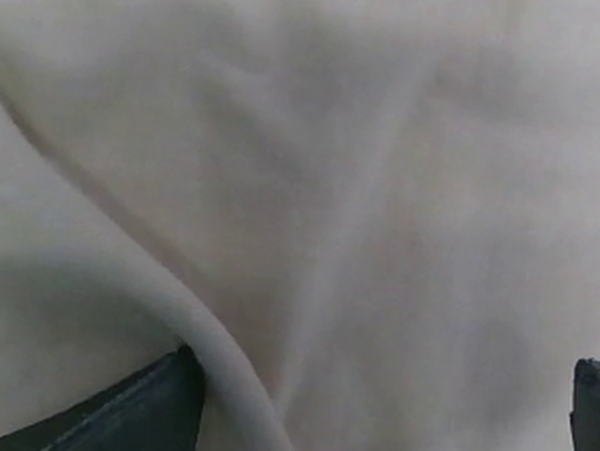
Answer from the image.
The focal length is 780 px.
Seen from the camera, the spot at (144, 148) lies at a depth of 147 mm.
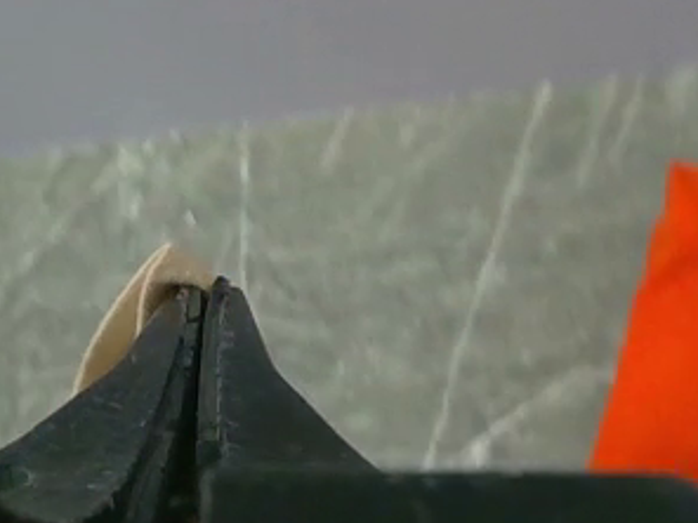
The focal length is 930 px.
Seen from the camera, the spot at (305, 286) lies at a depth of 668 mm.
